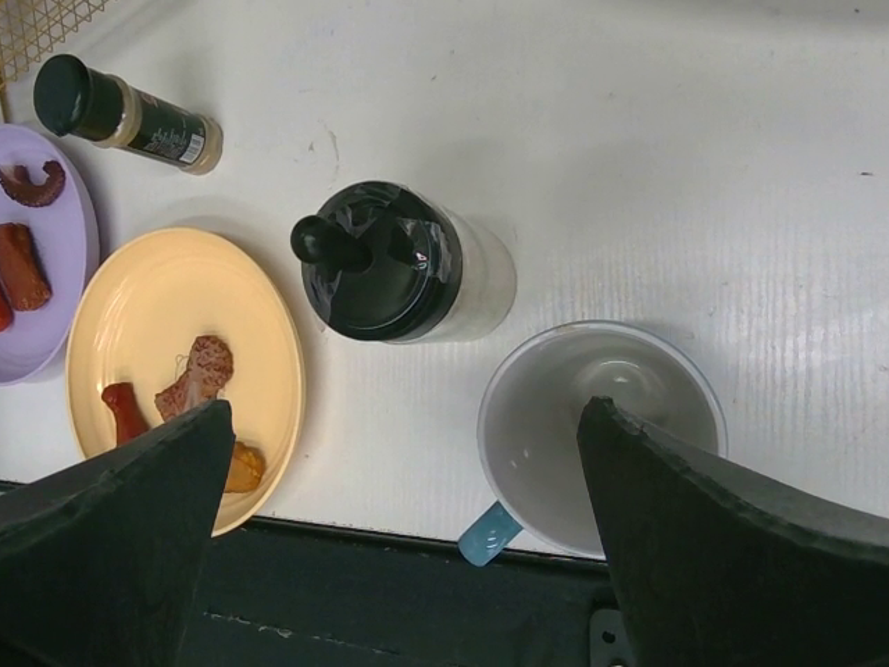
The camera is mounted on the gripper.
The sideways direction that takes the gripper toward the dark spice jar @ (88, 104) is left.
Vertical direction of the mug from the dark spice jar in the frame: down
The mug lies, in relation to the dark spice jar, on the right side of it in the image.
